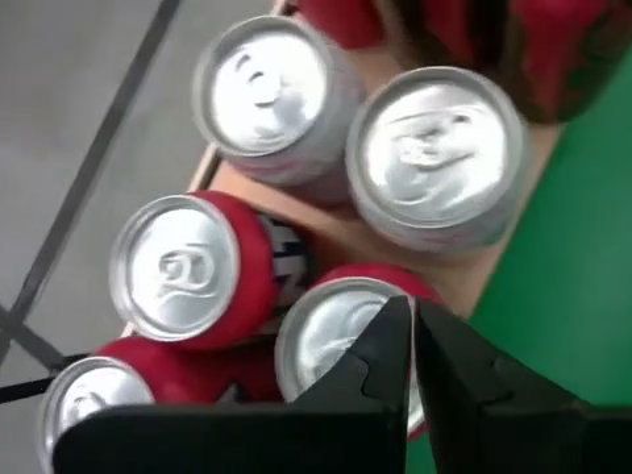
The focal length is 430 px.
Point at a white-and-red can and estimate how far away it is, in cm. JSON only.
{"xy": [208, 258], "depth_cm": 15.2}
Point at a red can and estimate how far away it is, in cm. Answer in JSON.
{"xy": [138, 373], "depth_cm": 15.6}
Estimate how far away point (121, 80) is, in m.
1.448
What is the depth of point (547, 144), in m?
0.244
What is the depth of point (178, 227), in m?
0.156
